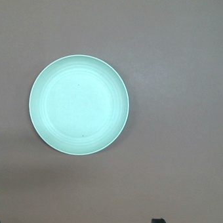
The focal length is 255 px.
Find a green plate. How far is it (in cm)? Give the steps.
Position in the image: (78, 105)
Opposite edges: (78, 55), (78, 155)
Span in pixels = 155 - 55 = 100 px
Actual span ≈ 22.4 cm
Distance = focal length * actual span / span in pixels = 255 * 22.4 / 100 = 57.1 cm
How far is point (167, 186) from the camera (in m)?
0.620
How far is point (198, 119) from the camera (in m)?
0.604
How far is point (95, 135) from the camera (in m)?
0.594
